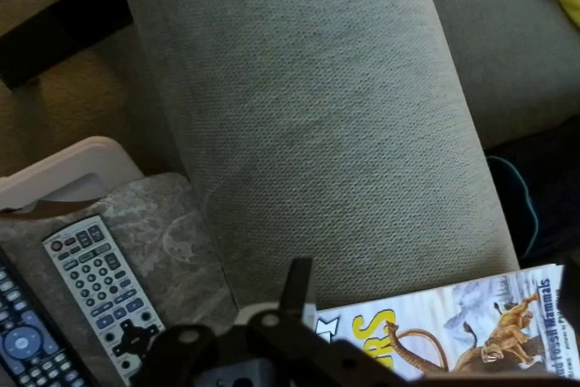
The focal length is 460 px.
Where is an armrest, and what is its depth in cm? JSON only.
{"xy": [326, 140], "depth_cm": 33.7}
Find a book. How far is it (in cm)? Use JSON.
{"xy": [482, 329], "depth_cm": 35.7}
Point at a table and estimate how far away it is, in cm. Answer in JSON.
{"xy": [168, 229], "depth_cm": 43.4}
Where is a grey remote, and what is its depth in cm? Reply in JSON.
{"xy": [103, 292], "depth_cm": 39.6}
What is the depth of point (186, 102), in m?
0.355
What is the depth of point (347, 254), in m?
0.338
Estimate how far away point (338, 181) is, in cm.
33.7
